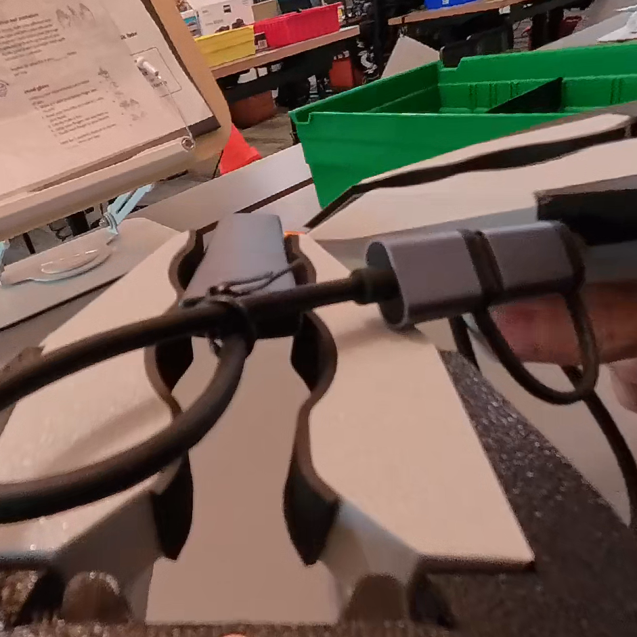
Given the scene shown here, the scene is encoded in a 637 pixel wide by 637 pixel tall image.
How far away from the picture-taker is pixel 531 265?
113 mm

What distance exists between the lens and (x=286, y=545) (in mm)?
226

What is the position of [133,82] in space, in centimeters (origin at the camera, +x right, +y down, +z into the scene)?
(-17.0, -21.4, 46.1)

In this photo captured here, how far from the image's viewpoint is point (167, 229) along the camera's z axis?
58.3 centimetres

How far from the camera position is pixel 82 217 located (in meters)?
1.97

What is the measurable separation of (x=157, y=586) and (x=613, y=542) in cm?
19.2

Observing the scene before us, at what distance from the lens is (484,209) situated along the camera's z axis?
0.14 m

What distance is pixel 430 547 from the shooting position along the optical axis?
68mm

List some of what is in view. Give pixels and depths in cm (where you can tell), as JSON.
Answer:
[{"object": "green bin", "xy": [539, 99]}, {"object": "flat grey hub", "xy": [247, 243], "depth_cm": 12.6}, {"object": "grey plug", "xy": [469, 271], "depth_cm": 10.7}]

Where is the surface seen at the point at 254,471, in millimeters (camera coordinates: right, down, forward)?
(-34, 73, 263)

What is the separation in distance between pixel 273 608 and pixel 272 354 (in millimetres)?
166

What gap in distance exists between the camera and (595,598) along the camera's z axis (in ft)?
0.22

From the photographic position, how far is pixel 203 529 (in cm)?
23.7
